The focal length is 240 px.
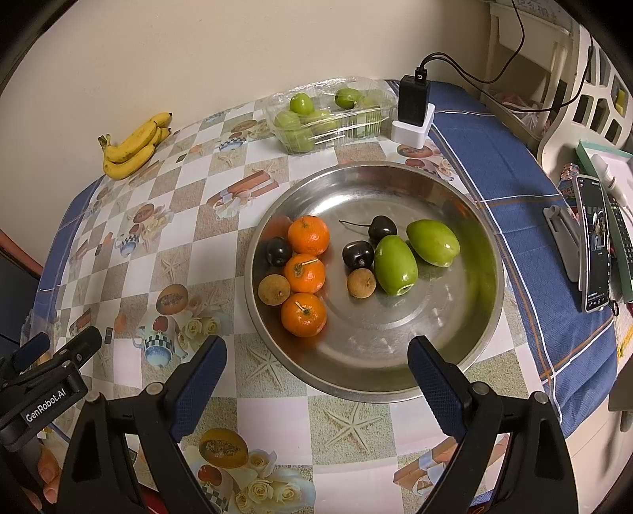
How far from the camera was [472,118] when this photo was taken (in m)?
0.320

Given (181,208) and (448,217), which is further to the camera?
(181,208)

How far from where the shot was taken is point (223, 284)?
0.250m

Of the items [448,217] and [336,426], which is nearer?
[336,426]

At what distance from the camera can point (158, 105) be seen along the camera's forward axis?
15.53 inches

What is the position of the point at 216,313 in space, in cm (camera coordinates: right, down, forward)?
(-10.3, 4.4, 23.6)

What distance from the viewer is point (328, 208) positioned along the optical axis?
0.866ft

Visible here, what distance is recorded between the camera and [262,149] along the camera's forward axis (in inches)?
13.49

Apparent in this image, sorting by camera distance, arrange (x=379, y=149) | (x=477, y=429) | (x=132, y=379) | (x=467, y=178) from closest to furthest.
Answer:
1. (x=477, y=429)
2. (x=132, y=379)
3. (x=467, y=178)
4. (x=379, y=149)

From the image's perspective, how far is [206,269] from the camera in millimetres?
263

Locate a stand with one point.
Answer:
[562,242]

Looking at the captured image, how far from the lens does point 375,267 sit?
0.208 metres

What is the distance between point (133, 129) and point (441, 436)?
0.820m

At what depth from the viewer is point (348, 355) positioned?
0.650 feet

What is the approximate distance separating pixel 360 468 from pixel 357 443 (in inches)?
0.92

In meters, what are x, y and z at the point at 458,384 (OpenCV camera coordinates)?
(0.050, 0.039, 0.068)

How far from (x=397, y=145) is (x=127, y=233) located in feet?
1.510

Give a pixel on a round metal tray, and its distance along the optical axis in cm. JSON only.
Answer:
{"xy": [455, 316], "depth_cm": 19.2}

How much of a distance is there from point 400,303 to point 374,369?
6.4cm
